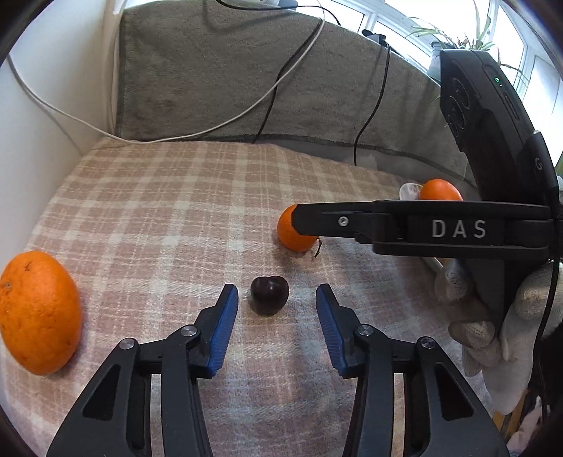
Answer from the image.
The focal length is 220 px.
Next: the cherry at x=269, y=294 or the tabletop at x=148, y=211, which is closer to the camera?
the cherry
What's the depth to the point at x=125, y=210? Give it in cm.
around 15.1 centimetres
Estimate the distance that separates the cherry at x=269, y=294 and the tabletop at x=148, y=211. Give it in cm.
around 12.2 centimetres
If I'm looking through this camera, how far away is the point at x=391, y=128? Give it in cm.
around 28.6 centimetres
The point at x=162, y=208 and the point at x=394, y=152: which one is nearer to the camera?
the point at x=162, y=208
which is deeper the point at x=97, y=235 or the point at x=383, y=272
the point at x=383, y=272
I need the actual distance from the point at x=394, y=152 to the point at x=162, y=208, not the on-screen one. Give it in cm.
around 36.4 centimetres
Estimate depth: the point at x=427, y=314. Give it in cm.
around 15.5 centimetres
